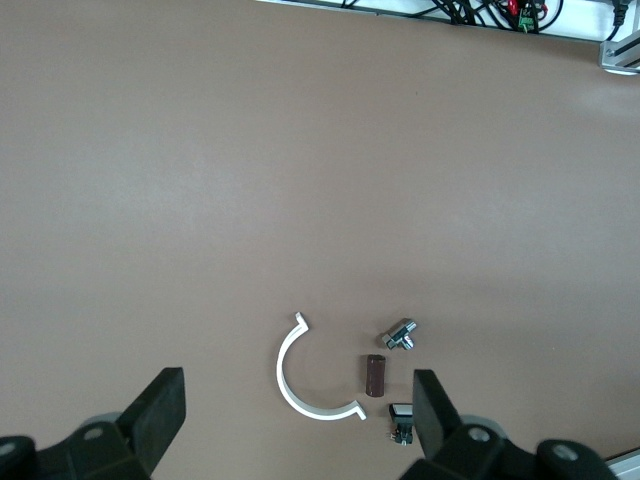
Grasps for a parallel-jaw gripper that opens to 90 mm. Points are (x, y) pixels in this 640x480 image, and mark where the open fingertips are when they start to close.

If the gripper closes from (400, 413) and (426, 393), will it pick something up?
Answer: No

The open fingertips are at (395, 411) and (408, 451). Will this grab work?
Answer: No

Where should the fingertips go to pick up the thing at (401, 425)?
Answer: [[386, 424], [414, 421]]

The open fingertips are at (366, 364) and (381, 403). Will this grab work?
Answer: No

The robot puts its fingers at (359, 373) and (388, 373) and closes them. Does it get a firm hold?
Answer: Yes

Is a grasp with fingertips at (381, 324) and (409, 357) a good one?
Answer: Yes

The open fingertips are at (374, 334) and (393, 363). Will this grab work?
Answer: No

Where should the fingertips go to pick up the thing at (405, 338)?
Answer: [[392, 322], [411, 350]]

